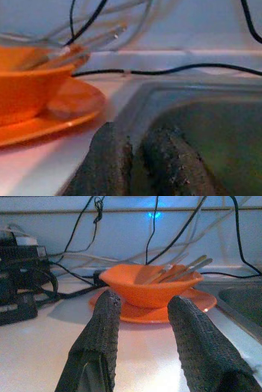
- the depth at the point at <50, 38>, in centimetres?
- The camera is 50.0cm from the point at <50, 38>.
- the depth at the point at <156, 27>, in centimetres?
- The camera is 46.5cm from the point at <156, 27>.
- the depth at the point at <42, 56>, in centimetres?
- The camera is 35.0cm from the point at <42, 56>.
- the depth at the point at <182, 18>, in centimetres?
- The camera is 45.3cm from the point at <182, 18>.
